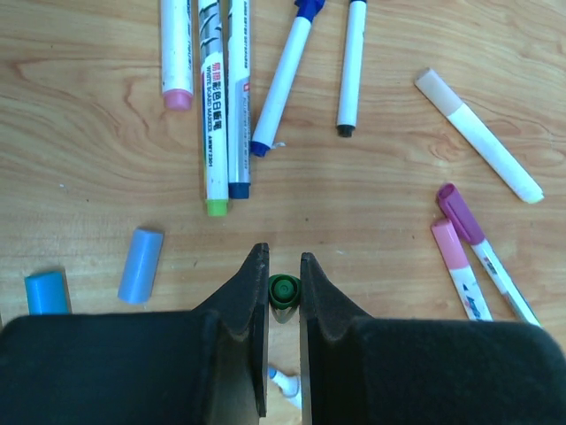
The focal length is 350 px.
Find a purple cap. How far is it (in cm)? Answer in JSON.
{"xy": [451, 201], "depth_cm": 20.4}
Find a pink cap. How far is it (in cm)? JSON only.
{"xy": [453, 252], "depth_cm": 20.7}
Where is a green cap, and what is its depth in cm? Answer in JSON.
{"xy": [217, 207], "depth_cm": 15.6}
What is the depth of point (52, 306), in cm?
13.4
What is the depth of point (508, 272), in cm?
23.6
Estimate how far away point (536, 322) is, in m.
0.233
